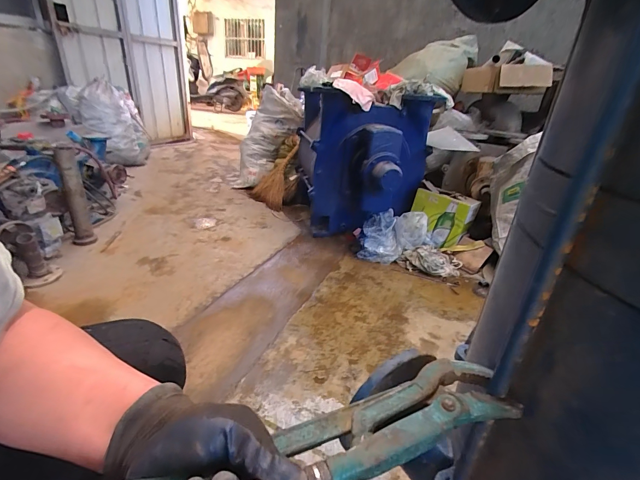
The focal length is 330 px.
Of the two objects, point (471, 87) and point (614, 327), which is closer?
point (614, 327)

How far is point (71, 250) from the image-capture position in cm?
145.6

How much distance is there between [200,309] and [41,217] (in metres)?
0.793

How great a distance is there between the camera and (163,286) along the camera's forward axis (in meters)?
1.296

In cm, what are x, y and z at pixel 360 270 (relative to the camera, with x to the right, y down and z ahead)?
(18.9, 14.2, 151.7)

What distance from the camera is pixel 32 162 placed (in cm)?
151.2

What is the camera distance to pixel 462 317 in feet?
4.065

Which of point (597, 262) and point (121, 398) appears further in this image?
point (121, 398)

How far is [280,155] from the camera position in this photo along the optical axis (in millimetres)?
2322

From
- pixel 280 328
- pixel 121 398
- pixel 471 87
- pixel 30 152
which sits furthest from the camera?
pixel 471 87

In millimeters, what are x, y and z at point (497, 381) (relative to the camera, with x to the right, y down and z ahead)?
(154, 123, 283)

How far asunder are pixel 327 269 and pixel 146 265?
781 mm

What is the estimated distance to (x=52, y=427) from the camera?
0.277 m

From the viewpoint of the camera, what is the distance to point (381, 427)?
0.849 ft

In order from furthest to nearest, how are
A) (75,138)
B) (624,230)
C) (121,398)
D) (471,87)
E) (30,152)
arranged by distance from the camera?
1. (471,87)
2. (75,138)
3. (30,152)
4. (121,398)
5. (624,230)

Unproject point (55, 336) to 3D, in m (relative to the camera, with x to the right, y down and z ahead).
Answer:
(-0.264, 0.096, 0.322)

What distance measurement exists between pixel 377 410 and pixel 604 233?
0.688 ft

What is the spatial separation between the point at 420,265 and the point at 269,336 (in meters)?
0.814

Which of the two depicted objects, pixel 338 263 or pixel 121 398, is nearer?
pixel 121 398

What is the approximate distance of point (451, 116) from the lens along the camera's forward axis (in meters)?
1.958

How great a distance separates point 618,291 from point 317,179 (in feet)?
4.959

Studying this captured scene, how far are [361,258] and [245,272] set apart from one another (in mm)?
557

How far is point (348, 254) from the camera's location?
1638 mm
